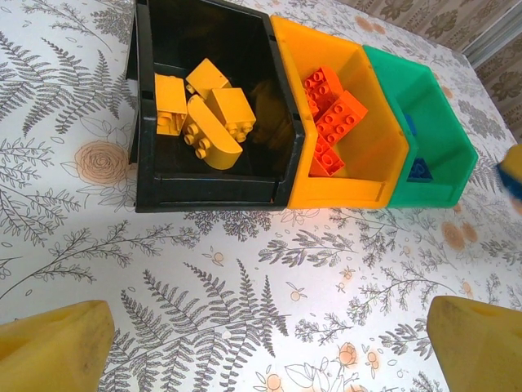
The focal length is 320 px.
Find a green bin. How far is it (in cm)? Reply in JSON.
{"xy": [413, 94], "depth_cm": 42.1}
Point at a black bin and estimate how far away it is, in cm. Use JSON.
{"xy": [176, 33], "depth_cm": 28.3}
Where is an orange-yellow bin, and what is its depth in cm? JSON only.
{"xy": [372, 150], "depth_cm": 33.1}
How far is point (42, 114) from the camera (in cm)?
24.2
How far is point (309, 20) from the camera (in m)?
0.492
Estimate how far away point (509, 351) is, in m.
0.064
